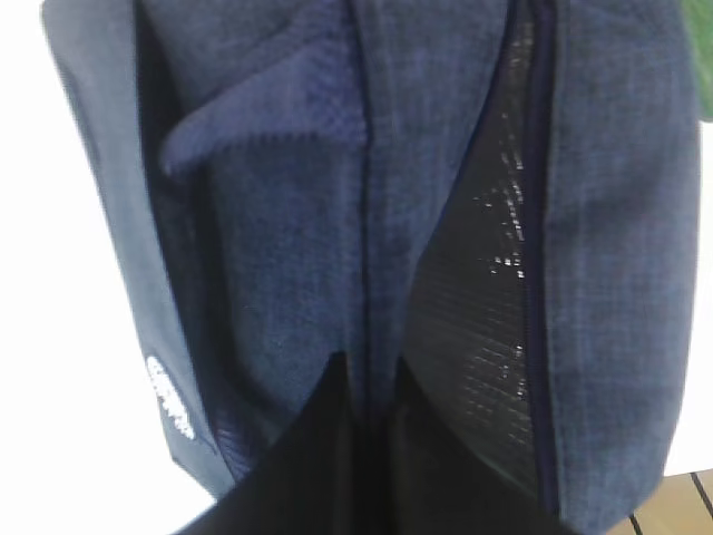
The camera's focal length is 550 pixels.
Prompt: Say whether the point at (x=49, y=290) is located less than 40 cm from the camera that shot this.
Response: Yes

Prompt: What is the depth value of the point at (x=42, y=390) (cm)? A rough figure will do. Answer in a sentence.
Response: Seen from the camera, the point at (x=42, y=390) lies at a depth of 32 cm.

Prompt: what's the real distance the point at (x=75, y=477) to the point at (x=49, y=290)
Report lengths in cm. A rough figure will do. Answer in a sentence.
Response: The vector from the point at (x=75, y=477) to the point at (x=49, y=290) has a length of 11 cm.

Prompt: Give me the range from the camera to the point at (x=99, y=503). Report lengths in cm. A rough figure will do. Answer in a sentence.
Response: The camera depth at the point at (x=99, y=503) is 33 cm.

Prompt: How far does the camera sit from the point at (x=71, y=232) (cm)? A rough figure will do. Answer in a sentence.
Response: The point at (x=71, y=232) is at a depth of 31 cm.

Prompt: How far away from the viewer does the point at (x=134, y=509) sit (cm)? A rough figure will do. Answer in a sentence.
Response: The image puts the point at (x=134, y=509) at a depth of 34 cm.

